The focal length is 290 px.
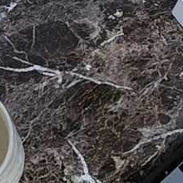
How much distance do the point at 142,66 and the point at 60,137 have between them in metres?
0.151

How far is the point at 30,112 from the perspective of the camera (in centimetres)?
32.4

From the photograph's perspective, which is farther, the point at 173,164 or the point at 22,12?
the point at 22,12

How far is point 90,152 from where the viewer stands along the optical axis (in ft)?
1.043

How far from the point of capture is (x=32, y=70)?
0.348 metres

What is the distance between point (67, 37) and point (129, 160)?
17.8 cm

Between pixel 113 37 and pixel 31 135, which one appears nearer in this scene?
pixel 31 135

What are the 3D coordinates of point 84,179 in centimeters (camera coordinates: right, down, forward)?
(-0.9, 9.5, 30.3)

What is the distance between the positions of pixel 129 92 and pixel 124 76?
0.076ft

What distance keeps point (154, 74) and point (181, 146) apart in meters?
0.108

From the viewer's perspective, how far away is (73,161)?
31.0cm

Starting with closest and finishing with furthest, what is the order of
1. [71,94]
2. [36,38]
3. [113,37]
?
[71,94] < [36,38] < [113,37]

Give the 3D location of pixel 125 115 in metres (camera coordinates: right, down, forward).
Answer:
(0.042, 0.030, 0.346)

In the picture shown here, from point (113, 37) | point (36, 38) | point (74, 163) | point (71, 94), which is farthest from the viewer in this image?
point (113, 37)

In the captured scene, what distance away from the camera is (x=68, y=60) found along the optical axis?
36.4cm

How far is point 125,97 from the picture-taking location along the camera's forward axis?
1.173 feet

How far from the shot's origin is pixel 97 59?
1.228 ft

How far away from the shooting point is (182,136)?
13.71 inches

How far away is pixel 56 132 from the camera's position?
321mm

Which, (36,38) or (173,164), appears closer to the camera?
(173,164)

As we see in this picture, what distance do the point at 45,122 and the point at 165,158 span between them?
0.485 ft

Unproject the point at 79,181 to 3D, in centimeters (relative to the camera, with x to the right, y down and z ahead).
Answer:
(-1.5, 9.8, 30.1)

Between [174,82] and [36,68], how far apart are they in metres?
0.185
